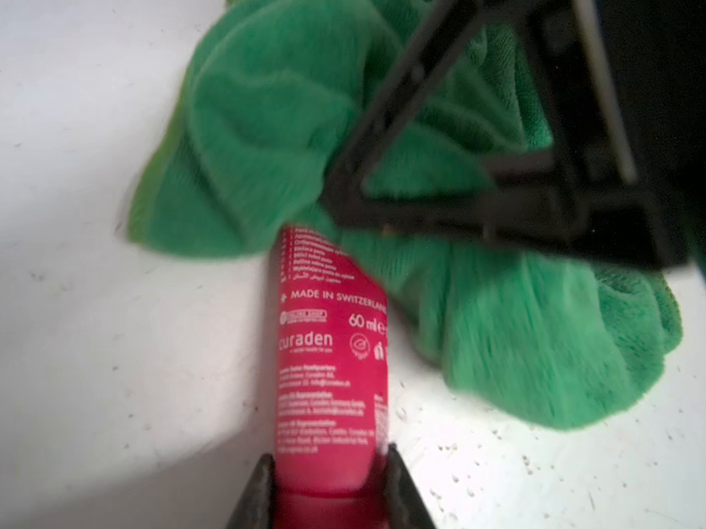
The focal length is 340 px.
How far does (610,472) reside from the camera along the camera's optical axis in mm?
131

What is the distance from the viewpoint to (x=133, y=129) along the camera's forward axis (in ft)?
0.377

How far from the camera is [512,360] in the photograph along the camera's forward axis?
0.095m

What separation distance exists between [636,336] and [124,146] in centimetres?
17.1

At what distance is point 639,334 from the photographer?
109mm

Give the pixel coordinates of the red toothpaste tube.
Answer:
[331, 364]

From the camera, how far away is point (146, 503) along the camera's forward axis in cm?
8.3

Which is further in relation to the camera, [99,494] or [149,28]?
[149,28]

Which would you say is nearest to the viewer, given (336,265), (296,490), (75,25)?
(296,490)

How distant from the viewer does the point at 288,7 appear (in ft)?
0.295

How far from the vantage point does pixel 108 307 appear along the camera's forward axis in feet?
0.311

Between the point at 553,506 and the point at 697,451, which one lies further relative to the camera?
the point at 697,451

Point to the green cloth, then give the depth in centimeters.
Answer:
(274, 131), 8.9 centimeters

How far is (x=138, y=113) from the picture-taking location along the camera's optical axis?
118 millimetres

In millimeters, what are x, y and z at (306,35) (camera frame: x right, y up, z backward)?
(-12, 55, -90)

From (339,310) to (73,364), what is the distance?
2.95 inches

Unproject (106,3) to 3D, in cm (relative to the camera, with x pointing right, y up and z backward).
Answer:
(-9.7, 9.6, -12.9)

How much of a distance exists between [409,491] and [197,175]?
0.092 meters

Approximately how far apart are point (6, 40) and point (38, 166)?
51 mm
